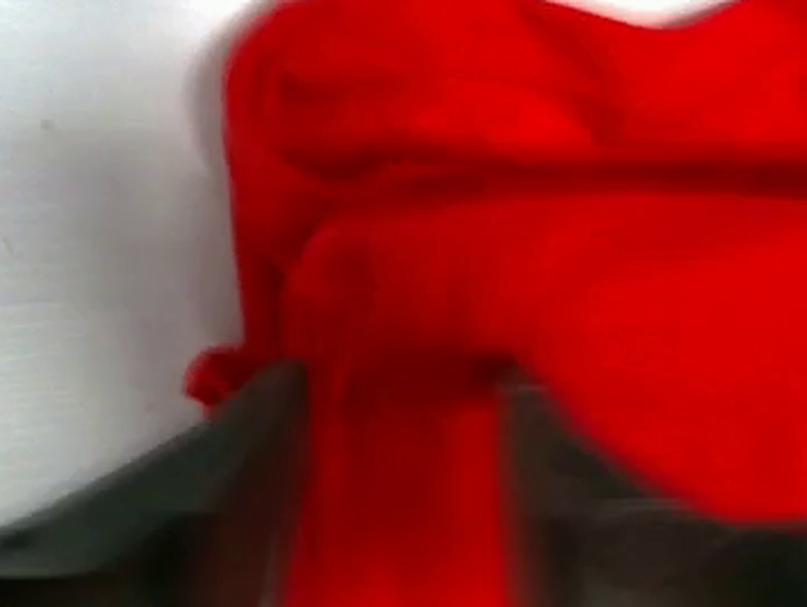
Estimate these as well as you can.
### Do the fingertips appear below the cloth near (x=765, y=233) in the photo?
Yes.

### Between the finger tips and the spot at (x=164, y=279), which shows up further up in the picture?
The spot at (x=164, y=279).

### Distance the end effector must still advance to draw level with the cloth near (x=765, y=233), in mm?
55 millimetres.

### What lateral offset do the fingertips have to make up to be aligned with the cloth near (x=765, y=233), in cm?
Right: 8.2 centimetres.

